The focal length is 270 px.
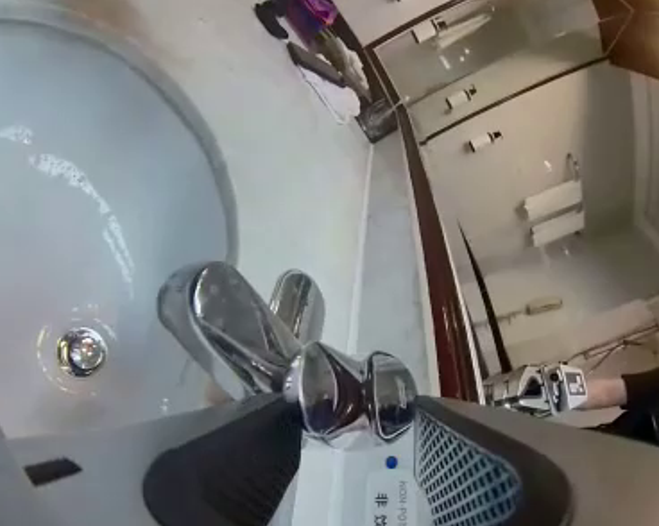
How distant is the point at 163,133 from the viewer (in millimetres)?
232

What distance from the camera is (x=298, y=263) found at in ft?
0.955

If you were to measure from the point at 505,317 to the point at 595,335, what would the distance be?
61.6 cm

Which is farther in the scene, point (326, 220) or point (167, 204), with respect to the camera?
point (326, 220)

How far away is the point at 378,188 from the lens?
1.750ft

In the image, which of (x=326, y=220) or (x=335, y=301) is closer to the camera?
(x=335, y=301)

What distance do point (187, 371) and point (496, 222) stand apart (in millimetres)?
1649

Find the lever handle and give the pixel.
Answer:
(341, 396)

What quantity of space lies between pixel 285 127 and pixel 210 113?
0.466ft

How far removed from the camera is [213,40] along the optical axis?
0.289 meters

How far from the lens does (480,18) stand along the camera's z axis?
796 millimetres

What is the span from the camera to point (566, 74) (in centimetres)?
80.6

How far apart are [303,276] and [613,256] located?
194.2 centimetres

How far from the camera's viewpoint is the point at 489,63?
91.5 cm

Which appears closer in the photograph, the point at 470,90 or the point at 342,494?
the point at 342,494

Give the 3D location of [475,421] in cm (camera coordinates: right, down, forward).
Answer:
(4.6, 5.2, 7.3)

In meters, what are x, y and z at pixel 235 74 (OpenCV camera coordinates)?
(-0.129, -0.247, 0.308)

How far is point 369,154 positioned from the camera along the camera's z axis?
2.257 feet
